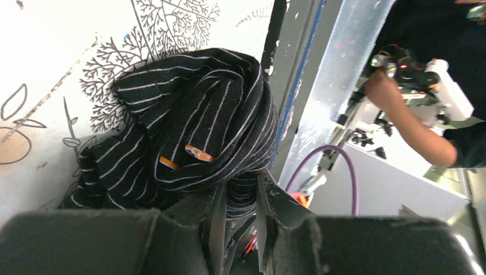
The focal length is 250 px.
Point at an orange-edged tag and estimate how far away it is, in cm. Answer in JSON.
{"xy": [198, 154], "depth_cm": 9.1}
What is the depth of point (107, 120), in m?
0.091
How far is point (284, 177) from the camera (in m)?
0.408
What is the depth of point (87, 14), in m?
0.070
